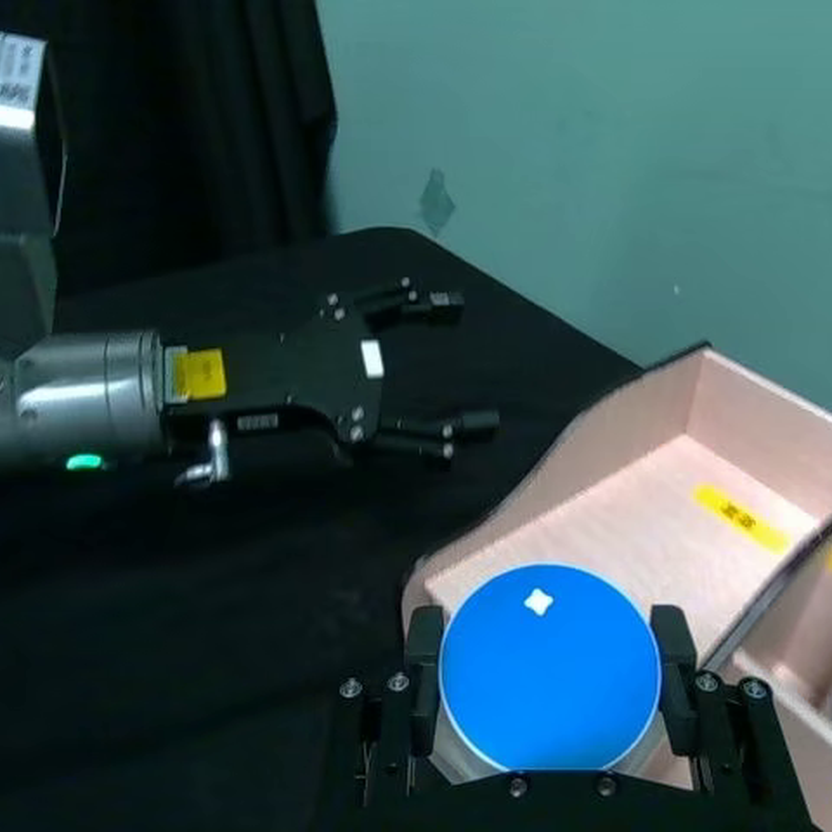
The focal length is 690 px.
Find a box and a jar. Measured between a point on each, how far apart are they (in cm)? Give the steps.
Box: pixel (659, 470), depth ≈ 35.3 cm
Jar: pixel (552, 680), depth ≈ 14.2 cm
Difference across the image ≈ 7.2 cm
Depth difference = 35.3 - 14.2 = 21.1 cm
Total distance = sqrt(difference across the image^2 + depth difference^2) = sqrt(7.2^2 + 21.1^2) = 22.3 cm
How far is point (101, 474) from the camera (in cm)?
45.5
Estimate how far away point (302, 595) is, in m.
0.382
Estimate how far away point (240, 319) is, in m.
0.623
